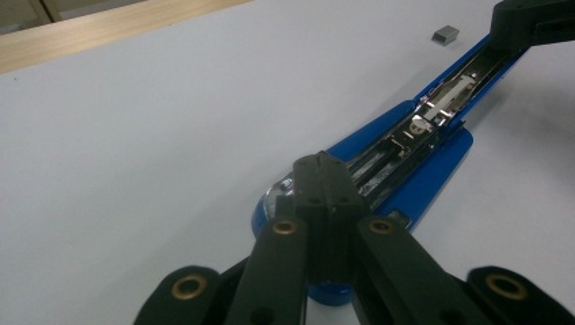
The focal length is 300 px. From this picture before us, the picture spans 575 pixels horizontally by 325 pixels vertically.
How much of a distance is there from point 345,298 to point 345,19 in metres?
0.249

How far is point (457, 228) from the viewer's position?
0.144 m

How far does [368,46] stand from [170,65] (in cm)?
15.9

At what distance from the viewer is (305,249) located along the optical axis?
6.6 centimetres

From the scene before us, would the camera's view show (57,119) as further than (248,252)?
Yes

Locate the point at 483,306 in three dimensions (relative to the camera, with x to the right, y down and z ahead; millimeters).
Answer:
(38, 28, 56)

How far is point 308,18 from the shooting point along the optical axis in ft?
0.887

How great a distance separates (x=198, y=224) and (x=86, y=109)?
0.351ft

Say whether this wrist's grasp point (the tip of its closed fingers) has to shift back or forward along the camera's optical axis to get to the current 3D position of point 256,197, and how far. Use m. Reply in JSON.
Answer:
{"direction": "forward", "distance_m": 0.033}

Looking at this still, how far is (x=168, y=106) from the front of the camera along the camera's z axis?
0.181m

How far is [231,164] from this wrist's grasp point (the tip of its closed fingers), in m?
0.060

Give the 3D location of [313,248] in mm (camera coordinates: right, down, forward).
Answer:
(7, 24, 81)

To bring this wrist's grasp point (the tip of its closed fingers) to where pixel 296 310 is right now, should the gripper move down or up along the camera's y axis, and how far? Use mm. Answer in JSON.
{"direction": "down", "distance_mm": 18}

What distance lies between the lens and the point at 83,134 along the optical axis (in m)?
0.161

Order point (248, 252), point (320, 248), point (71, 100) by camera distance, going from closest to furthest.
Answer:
point (320, 248), point (248, 252), point (71, 100)

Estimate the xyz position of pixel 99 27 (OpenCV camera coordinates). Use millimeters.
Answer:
(-176, -126, 273)

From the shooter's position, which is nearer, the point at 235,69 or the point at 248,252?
the point at 248,252

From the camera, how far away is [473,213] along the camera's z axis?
0.494 ft

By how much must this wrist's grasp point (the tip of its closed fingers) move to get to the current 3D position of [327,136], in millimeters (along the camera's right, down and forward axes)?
(14, -23, 63)

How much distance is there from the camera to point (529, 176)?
170 millimetres

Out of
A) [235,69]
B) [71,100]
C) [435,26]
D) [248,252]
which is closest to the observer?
[248,252]

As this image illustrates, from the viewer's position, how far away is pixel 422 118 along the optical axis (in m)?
0.146

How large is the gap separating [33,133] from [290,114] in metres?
0.144

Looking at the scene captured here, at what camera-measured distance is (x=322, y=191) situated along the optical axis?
0.284ft

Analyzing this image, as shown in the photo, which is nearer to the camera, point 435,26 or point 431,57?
point 431,57

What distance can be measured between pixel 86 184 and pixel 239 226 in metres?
0.078
